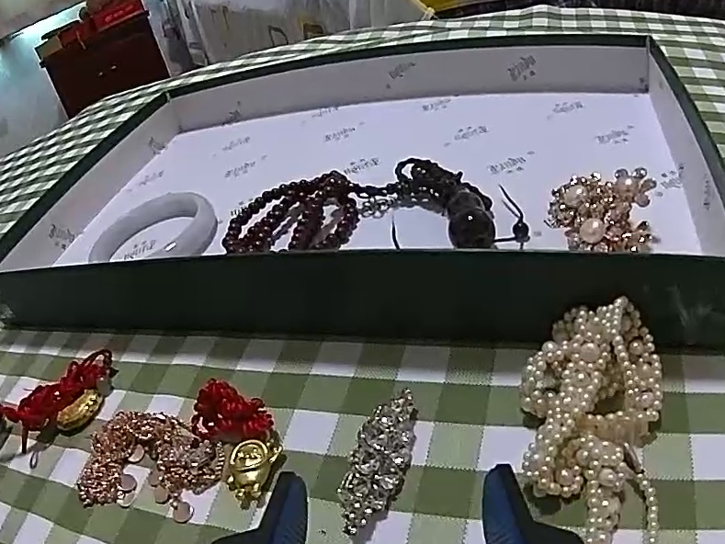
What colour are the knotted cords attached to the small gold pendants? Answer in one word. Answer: Red
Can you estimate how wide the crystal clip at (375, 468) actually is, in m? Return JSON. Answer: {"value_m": 0.016}
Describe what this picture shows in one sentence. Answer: A gripper is positioned over a checked cloth where pieces of jewellery lie in front of an open shallow box that holds a bangle, beaded strands and a brooch-like ornament.
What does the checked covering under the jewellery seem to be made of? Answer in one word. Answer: Fabric
